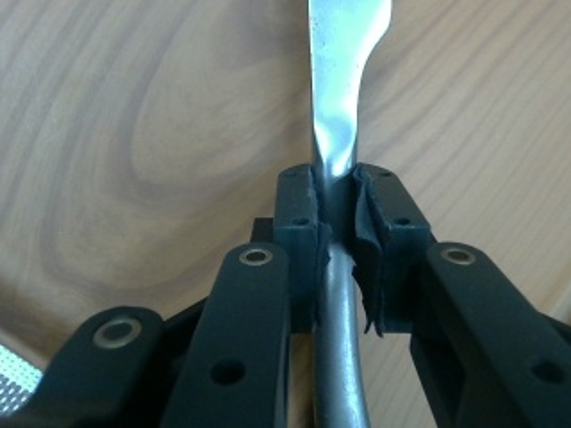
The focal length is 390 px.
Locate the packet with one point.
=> I can't see the packet here.
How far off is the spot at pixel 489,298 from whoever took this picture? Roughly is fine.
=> Maybe 60 mm.
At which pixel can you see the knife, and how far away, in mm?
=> 334,116, 98 mm
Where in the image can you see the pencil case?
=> I can't tell, because I don't see any pencil case.
